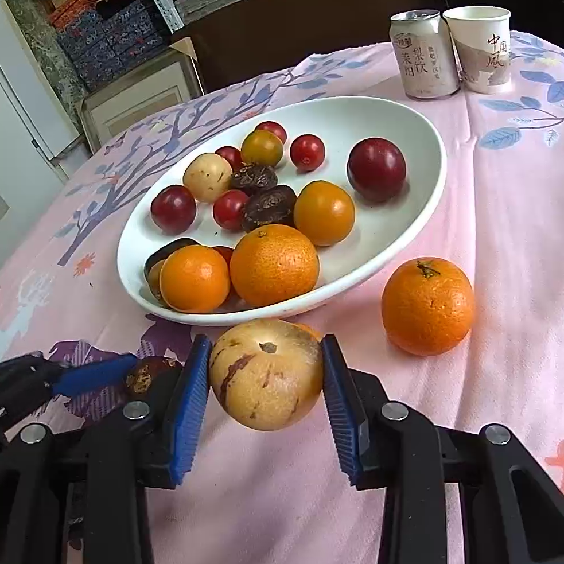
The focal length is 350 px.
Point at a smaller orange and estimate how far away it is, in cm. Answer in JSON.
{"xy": [195, 271], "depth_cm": 17.4}
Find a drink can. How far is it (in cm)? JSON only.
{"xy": [419, 33], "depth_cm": 26.7}
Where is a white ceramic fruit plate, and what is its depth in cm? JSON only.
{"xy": [342, 121], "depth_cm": 30.7}
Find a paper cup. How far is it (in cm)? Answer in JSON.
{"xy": [479, 31], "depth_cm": 23.3}
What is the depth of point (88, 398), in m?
0.215
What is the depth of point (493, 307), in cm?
14.8
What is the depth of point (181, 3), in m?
1.022
